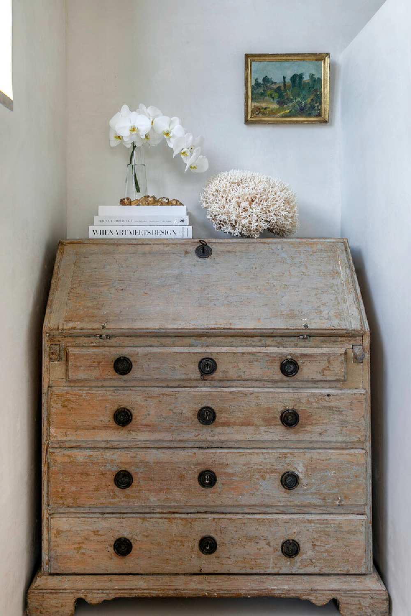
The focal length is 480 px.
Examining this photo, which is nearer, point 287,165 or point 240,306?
point 240,306

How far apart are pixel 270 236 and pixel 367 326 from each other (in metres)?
0.65

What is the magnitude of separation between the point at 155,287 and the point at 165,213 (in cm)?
32

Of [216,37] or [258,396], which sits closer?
[258,396]

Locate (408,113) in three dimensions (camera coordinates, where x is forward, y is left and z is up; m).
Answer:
(1.45, -0.61, 0.58)

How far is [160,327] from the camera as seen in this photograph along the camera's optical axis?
1.58 metres

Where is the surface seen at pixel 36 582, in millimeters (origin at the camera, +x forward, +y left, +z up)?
(1559, 545, -885)

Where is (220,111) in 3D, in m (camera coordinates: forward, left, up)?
(2.12, -0.06, 0.86)

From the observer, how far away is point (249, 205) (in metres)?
1.76

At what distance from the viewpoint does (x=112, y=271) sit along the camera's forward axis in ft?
5.55

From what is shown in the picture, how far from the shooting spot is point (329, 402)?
1584mm

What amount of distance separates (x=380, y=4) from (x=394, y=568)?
2.22 meters

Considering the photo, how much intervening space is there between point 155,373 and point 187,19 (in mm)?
1558

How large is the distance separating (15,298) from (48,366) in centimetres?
25

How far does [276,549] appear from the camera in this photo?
62.4 inches

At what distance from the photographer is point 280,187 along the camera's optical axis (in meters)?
1.81

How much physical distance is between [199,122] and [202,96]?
0.12 metres

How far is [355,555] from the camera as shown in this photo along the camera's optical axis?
1577mm

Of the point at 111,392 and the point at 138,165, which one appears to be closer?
the point at 111,392

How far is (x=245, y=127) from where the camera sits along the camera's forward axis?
83.4 inches

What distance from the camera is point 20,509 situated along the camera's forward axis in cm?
153
